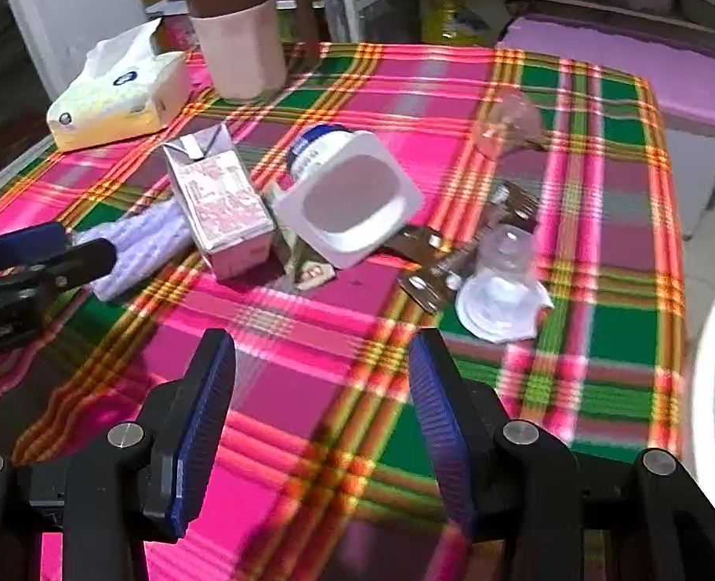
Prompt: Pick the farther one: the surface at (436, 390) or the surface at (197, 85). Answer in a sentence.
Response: The surface at (197, 85) is further.

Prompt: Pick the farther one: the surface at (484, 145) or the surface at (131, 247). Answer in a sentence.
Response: The surface at (484, 145) is further.

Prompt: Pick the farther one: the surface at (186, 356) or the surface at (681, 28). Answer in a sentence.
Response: The surface at (681, 28) is further.

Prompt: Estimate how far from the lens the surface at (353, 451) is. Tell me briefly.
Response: Maybe 19.8 centimeters.

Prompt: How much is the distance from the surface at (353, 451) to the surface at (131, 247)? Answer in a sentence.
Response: They're about 17.8 centimeters apart.

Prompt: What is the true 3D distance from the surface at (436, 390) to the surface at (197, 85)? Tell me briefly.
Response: Just about 49.1 centimeters.

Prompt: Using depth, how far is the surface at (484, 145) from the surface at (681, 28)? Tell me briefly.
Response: About 94.8 centimeters.

